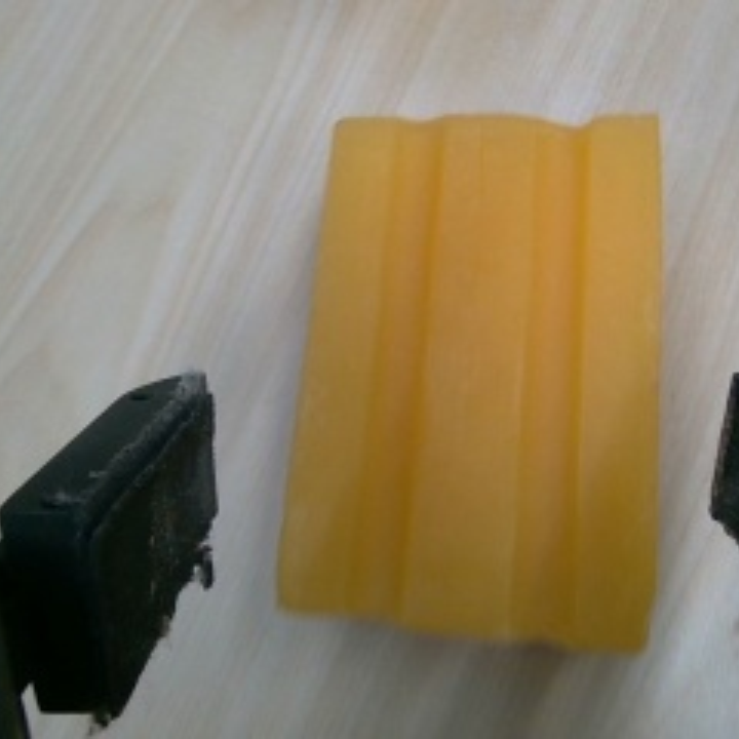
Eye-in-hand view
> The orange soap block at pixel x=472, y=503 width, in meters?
0.069 meters
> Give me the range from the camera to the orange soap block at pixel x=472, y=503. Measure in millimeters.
126 millimeters
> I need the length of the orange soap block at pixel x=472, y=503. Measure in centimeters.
10.4 centimeters
